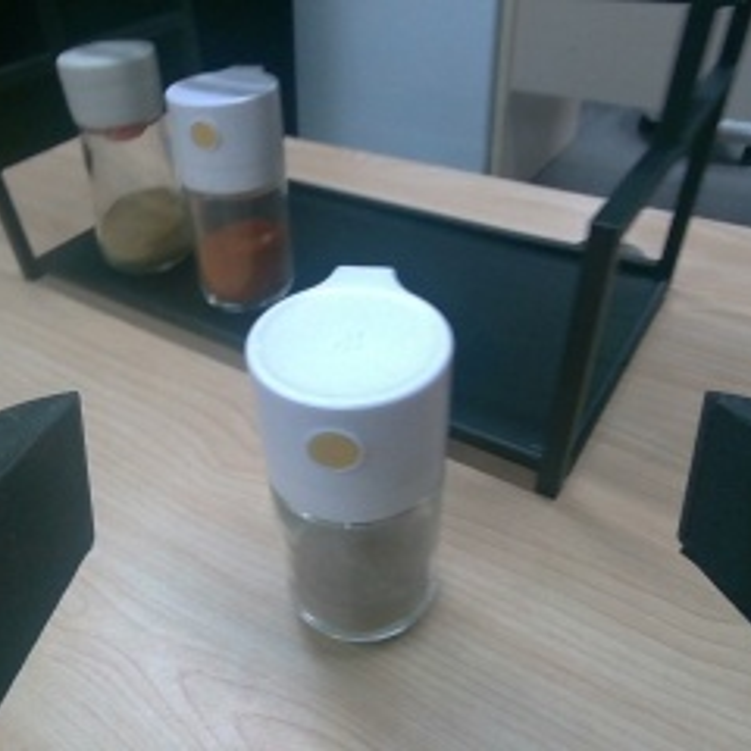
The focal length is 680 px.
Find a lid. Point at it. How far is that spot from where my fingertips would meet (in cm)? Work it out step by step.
Where the fingertips would meet: at (381, 428), depth ≈ 11.2 cm
Lid: at (104, 70), depth ≈ 38.9 cm
Ahead = object depth - fingertip depth = 38.9 - 11.2 = 27.7 cm
Right of the fingertips ≈ -13.7 cm
Down from the fingertips ≈ -18.5 cm
Distance = √(ahead² + right² + down²) = √(27.7² + (-13.7)² + (-18.5)²) = 36.0 cm
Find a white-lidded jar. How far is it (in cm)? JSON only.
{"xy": [348, 348], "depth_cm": 19.6}
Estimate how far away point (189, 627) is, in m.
0.28
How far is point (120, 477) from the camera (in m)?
0.35
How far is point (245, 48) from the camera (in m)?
1.40
